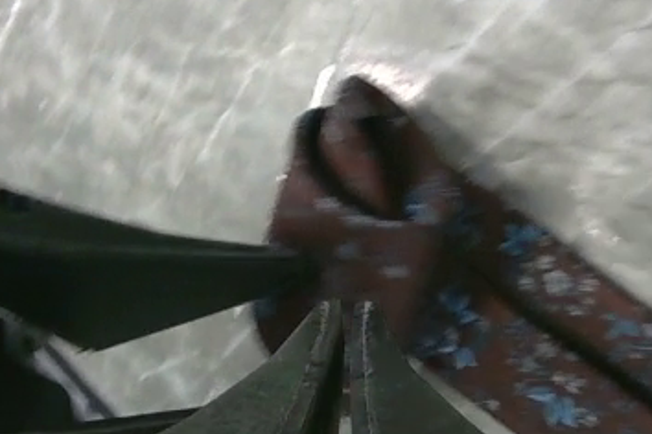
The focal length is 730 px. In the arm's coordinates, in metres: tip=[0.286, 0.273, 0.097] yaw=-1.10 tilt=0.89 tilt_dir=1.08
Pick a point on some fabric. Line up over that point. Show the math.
Fabric: at (481, 293)
Spot straight below the gripper: (513, 252)
Error right in the image ≈ -0.009 m
Error up in the image ≈ -0.013 m
Image right, in the arm's axes = (cos(yaw), sin(yaw)) = (cos(-1.10), sin(-1.10)) = (0.454, -0.891)
Image up, in the arm's axes = (-sin(yaw), cos(yaw)) = (0.891, 0.454)
Move = error right · image right + error up · image up = -0.009 · (0.454, -0.891) + (-0.013) · (0.891, 0.454) = (-0.016, 0.002) m
Target = tip + move = (0.286, 0.273) + (-0.016, 0.002) = (0.270, 0.275) m
Length of the move = √((-0.016)² + 0.002²) = 0.016 m
Already lined up (within 0.02 m)? 0.016 < 0.02, so yes
